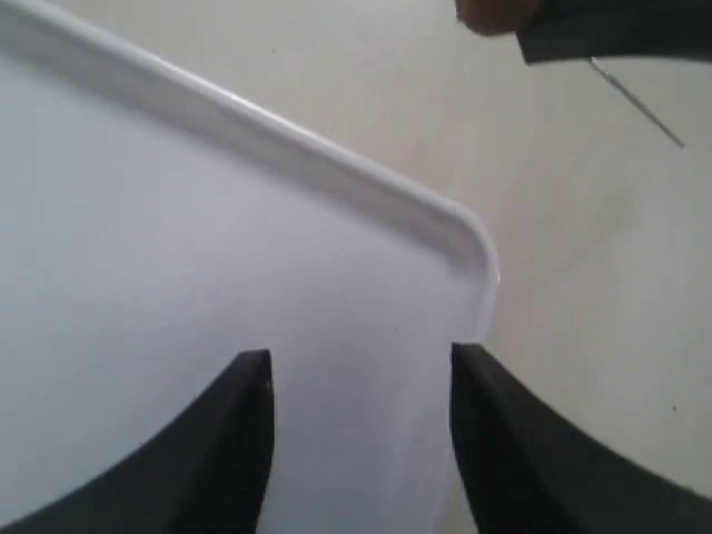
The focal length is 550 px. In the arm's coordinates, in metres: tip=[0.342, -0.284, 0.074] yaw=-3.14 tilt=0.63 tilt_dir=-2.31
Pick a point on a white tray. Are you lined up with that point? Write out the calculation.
White tray: pixel (184, 230)
Where the gripper would land if it went straight down: (248, 349)
Gap right in the image ≈ -0.024 m
Gap up in the image ≈ 0.043 m
Image right, in the arm's axes = (cos(yaw), sin(yaw)) = (cos(-3.14), sin(-3.14)) = (-1.000, -0.002)
Image up, in the arm's axes = (-sin(yaw), cos(yaw)) = (0.002, -1.000)
Move = gap right × image right + gap up × image up = -0.024 × (-1.000, -0.002) + 0.043 × (0.002, -1.000) = (0.024, -0.043) m
Goal = tip + move = (0.342, -0.284) + (0.024, -0.043) = (0.366, -0.327) m
Length of the move = √(0.024² + (-0.043)²) = 0.049 m
Lined up (within 0.02 m)? 0.049 ≥ 0.02, so no
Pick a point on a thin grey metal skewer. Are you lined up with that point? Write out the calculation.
Thin grey metal skewer: pixel (602, 71)
Where the gripper would land if it went straight down: (248, 349)
Gap right in the image ≈ 0.186 m
Gap up in the image ≈ 0.139 m
Image right, in the arm's axes = (cos(yaw), sin(yaw)) = (cos(-3.14), sin(-3.14)) = (-1.000, -0.002)
Image up, in the arm's axes = (-sin(yaw), cos(yaw)) = (0.002, -1.000)
Move = gap right × image right + gap up × image up = 0.186 × (-1.000, -0.002) + 0.139 × (0.002, -1.000) = (-0.186, -0.139) m
Goal = tip + move = (0.342, -0.284) + (-0.186, -0.139) = (0.156, -0.423) m
Length of the move = √((-0.186)² + (-0.139)²) = 0.232 m
Lined up (within 0.02 m)? 0.232 ≥ 0.02, so no
